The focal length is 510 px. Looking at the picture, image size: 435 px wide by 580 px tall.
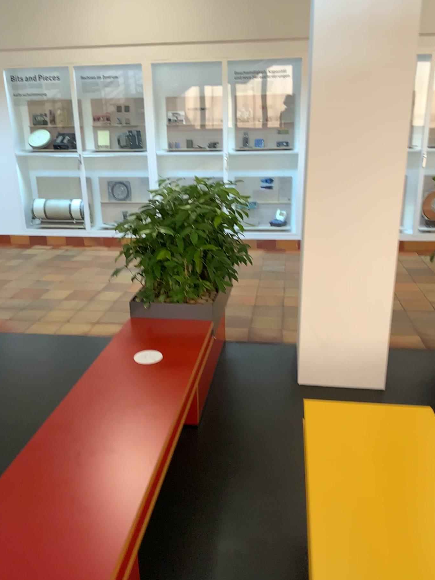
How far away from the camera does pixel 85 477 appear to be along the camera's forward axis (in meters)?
1.69

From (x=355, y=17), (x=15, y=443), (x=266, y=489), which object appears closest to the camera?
(x=266, y=489)

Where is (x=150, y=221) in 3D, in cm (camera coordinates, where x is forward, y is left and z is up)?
(296, 39, 39)

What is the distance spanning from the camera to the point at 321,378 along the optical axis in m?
3.06

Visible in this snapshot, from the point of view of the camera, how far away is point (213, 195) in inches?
124

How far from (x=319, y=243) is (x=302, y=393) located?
35.0 inches

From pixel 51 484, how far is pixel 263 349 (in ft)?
7.04

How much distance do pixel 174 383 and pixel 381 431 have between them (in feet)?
2.93

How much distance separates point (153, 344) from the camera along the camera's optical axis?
2.65 metres

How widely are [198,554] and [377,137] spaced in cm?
208

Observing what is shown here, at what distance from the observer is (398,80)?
2479mm

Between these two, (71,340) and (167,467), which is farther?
(71,340)

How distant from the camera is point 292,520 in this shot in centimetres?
210

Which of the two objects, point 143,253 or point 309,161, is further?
point 143,253

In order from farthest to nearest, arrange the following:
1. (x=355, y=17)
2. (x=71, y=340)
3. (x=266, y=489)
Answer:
1. (x=71, y=340)
2. (x=355, y=17)
3. (x=266, y=489)

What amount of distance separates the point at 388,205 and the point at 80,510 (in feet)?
6.76

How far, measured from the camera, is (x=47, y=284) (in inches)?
193

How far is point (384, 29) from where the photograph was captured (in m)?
2.42

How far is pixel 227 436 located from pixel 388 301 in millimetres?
1172

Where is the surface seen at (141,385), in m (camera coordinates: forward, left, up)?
(2.26, 0.34, -0.42)

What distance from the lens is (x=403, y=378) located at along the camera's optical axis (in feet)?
10.4

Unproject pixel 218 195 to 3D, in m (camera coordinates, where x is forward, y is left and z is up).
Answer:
(3.15, 0.00, 0.58)

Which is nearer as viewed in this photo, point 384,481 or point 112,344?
point 384,481
